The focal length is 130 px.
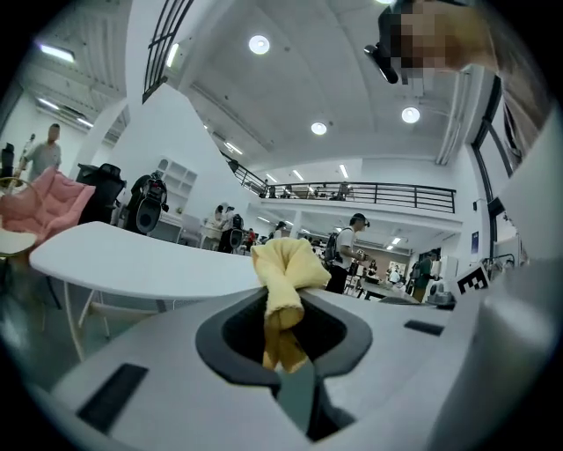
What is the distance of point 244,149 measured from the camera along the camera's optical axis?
763.6 cm

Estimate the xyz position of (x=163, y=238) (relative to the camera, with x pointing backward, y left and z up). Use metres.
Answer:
(-2.426, 2.644, -0.343)

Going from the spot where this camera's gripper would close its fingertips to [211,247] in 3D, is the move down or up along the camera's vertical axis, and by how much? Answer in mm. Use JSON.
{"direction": "down", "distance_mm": 601}

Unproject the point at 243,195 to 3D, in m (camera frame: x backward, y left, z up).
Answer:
(-4.499, 1.292, 0.949)

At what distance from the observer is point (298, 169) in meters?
8.037

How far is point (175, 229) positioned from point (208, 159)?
2031 mm

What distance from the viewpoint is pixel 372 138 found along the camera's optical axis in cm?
403.5

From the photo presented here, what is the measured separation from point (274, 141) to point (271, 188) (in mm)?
2588

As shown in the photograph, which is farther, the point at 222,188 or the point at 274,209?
the point at 274,209

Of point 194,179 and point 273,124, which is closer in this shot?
point 194,179

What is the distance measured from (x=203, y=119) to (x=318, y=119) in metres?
5.966

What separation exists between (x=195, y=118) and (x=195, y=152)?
0.985 meters

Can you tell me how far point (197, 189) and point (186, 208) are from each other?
0.554 metres

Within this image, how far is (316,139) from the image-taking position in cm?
545.7

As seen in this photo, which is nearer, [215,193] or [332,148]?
[215,193]

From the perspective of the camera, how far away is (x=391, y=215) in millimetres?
3299

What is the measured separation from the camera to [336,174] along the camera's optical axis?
727.4 cm

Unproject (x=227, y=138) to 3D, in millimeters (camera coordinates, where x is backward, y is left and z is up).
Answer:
(-6909, 3175, 5080)

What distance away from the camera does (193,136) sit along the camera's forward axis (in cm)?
269.5

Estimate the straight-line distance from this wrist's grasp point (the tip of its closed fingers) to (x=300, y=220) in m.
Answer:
5.224

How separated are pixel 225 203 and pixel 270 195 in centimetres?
357.9

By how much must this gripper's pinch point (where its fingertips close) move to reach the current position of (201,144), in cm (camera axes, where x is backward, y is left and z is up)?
(-282.8, 208.9, 213.5)

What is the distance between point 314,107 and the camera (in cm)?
400.6

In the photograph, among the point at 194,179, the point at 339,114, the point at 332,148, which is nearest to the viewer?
the point at 194,179

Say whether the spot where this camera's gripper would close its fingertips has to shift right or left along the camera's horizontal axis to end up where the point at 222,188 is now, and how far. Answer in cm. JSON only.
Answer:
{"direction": "left", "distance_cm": 174.9}

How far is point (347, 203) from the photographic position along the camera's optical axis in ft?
13.746

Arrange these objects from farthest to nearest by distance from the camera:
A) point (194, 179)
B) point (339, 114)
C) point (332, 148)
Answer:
point (332, 148) → point (339, 114) → point (194, 179)
